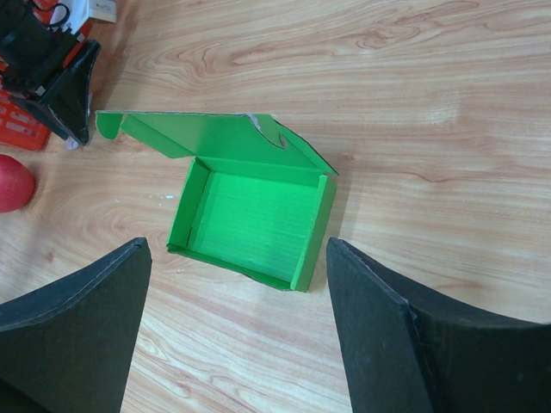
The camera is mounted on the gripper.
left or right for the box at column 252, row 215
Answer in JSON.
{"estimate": "right"}

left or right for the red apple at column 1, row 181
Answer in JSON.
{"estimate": "left"}

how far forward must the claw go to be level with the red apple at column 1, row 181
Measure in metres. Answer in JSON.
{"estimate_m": 0.24}

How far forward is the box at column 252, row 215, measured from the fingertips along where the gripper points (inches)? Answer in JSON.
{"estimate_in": 4}

